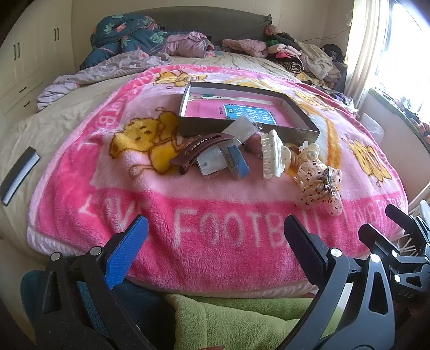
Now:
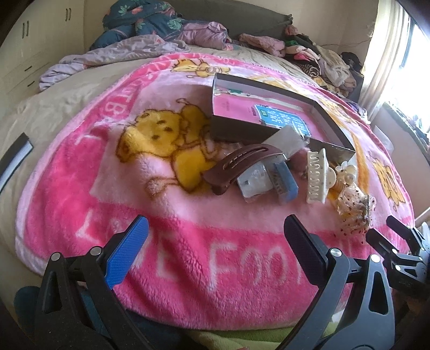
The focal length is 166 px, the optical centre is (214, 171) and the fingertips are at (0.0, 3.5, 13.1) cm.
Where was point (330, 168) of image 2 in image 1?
[284, 146]
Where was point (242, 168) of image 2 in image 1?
[197, 151]
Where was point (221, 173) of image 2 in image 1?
[182, 157]
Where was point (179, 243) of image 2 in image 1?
[151, 208]
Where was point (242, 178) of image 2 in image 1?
[201, 161]
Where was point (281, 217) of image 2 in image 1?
[238, 190]
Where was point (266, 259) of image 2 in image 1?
[223, 222]
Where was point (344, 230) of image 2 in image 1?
[305, 200]
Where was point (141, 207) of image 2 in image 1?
[126, 187]
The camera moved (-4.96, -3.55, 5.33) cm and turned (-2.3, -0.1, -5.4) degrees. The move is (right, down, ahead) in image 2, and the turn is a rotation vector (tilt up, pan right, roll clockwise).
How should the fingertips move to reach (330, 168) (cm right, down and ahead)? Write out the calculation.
In image 1: (284, 146)
Lens distortion: too large to triangulate
Depth by eye ≈ 20.1 cm
Right of the camera ≈ 17.0 cm
Down from the camera ≈ -0.5 cm
From the fingertips = (right, down, depth) − fingertips = (17.0, -0.5, 20.1) − (0.0, 3.5, 13.1) = (17.0, -4.0, 7.0) cm
Is that point where the fingertips would close? no
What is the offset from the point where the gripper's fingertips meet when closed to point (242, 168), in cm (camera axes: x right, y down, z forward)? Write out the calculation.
In image 1: (197, 151)
Lens distortion: small
Without the rotation = (197, 151) rotated by (2.3, 0.1, 5.4) degrees = (199, 143)
Disparity in x = 199 − 242 = -43 px
Pixels from centre = 199 − 214 = -15 px
Depth = (focal length × move right − pixels from centre × move ahead) ÷ disparity = (166 × (-4.96) − (-15) × 5.33) ÷ (-43) = (-823.36 − (-79.95)) ÷ (-43) = -743.41 ÷ (-43) = 17.3 cm
Right of the camera = (x − centre x) × depth ÷ focal length = (242 − 214) × 17.3 ÷ 166 = 2.9 cm
Down from the camera = (y − centre y) × depth ÷ focal length = (168 − 171) × 17.3 ÷ 166 = -0.3 cm
From the fingertips = (right, down, depth) − fingertips = (2.9, -0.3, 17.3) − (0.0, 3.5, 13.1) = (2.9, -3.8, 4.2) cm
Is that point where the fingertips would close? no
